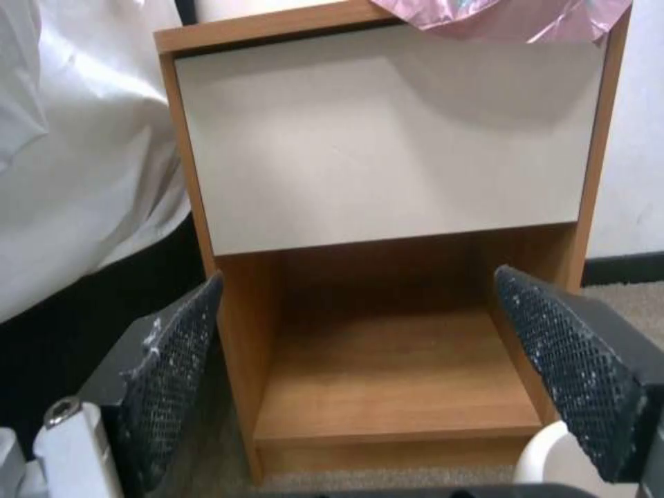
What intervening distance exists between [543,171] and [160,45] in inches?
14.07

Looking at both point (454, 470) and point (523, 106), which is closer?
point (523, 106)

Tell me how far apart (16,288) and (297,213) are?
21.8cm

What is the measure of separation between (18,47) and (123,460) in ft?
0.596

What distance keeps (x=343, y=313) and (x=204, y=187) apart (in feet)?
1.188

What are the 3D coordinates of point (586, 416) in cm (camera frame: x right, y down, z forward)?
(6.2, 2.9, 8.0)

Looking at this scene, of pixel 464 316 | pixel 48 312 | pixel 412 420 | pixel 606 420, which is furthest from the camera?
pixel 464 316

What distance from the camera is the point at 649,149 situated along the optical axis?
62.2 centimetres

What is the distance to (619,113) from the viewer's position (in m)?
0.602

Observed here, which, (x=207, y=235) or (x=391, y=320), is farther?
(x=391, y=320)

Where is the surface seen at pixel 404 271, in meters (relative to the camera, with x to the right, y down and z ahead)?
(0.153, 0.025, 0.686)

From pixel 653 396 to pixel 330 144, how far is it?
27.6 centimetres

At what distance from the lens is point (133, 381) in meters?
0.075

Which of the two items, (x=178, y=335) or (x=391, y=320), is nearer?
(x=178, y=335)

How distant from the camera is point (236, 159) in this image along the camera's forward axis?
1.061 ft

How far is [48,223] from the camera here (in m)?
0.240

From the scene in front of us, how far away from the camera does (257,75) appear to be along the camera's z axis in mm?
297

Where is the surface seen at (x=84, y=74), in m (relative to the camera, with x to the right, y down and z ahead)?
(-0.212, -0.117, 0.284)

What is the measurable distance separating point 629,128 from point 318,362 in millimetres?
653

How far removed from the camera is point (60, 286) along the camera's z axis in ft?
0.835

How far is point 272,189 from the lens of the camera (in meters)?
0.333

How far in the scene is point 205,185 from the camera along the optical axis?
33.3 cm

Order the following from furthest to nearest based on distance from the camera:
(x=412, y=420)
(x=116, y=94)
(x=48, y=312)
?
(x=412, y=420) → (x=116, y=94) → (x=48, y=312)
